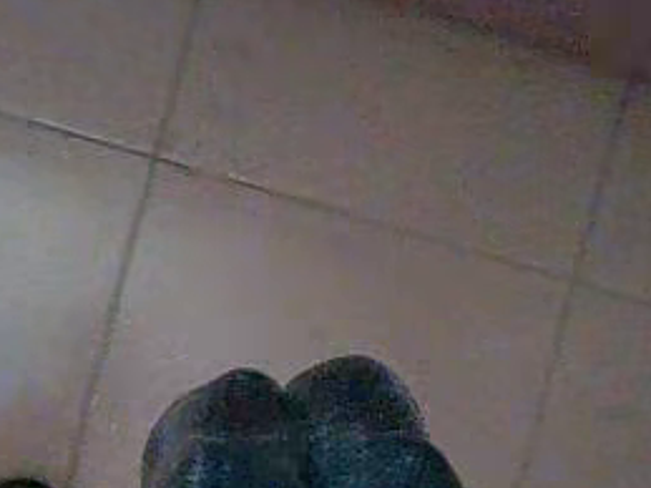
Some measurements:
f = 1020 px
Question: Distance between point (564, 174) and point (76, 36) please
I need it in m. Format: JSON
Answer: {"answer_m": 0.335}

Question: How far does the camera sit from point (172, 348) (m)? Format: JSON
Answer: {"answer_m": 0.650}

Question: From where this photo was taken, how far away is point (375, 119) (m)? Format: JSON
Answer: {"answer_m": 0.685}

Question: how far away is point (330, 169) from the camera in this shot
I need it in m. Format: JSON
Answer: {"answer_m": 0.676}

